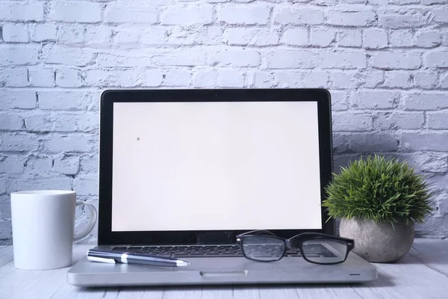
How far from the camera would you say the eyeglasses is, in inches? Around 34.2 inches
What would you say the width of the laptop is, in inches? Around 12.7 inches
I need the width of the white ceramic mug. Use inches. Around 3.6 inches
